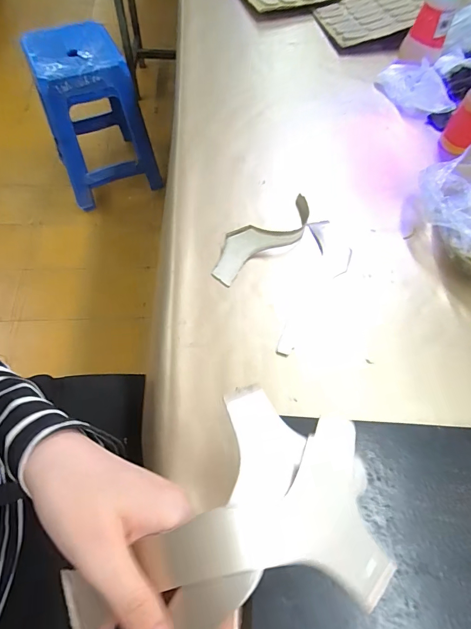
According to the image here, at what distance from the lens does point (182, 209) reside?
47.6cm

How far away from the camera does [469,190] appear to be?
1.481 feet

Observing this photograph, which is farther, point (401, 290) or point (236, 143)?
point (236, 143)

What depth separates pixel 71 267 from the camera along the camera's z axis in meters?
1.226

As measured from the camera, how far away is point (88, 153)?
148.0 cm

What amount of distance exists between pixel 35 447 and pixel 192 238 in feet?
1.015

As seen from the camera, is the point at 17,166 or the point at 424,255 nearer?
the point at 424,255

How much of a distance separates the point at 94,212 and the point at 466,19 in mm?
1135

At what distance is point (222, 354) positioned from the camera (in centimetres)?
38.6

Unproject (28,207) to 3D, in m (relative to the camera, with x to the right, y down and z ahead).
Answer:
(-0.739, -0.380, 1.304)

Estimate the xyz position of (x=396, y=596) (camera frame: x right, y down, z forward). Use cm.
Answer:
(12.5, 21.9, 28.3)

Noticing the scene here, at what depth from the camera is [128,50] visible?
1453 mm

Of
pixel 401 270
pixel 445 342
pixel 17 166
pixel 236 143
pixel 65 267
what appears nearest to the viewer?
pixel 445 342

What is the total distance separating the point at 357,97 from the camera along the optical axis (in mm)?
581

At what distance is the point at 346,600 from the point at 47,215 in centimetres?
139.2

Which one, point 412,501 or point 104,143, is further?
point 104,143

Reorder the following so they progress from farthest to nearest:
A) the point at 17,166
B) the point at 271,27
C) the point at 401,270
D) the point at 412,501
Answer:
the point at 17,166 → the point at 271,27 → the point at 401,270 → the point at 412,501

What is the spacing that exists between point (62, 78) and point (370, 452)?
3.681ft

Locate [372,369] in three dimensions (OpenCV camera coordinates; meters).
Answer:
(0.145, 0.058, 0.383)

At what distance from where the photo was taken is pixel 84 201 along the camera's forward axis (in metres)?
1.279

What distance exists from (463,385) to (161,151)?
1.534 m

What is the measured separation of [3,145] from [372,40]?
1488mm

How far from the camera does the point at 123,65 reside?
100.5 cm
